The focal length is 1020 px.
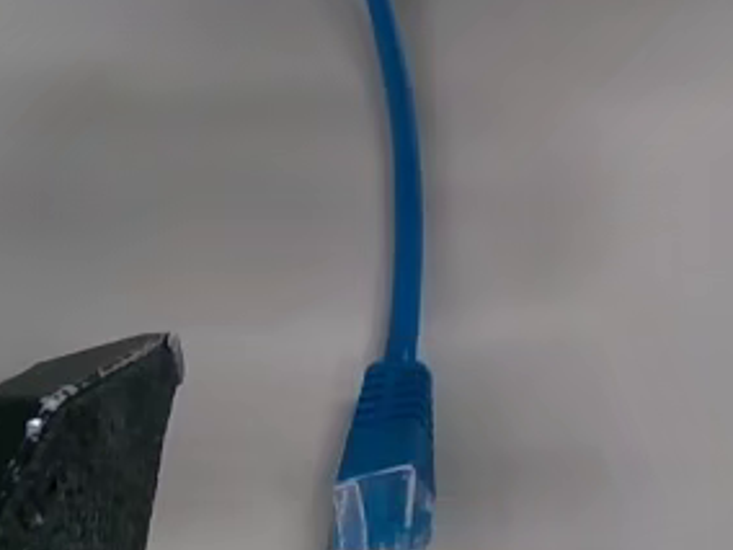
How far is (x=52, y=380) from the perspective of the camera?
8.2cm

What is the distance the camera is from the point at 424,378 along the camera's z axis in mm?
148

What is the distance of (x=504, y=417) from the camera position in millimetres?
150

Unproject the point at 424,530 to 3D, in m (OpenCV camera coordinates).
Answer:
(0.008, 0.033, 0.129)

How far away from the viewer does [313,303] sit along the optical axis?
16.2cm

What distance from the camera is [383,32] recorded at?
0.688ft

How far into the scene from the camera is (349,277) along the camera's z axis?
0.167m

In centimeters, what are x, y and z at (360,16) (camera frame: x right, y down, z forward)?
(-0.1, -5.4, 21.4)

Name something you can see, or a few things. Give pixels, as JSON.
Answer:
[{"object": "blue cable", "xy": [403, 166]}]

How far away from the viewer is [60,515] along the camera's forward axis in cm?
7.3

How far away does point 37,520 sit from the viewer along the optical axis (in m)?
0.069
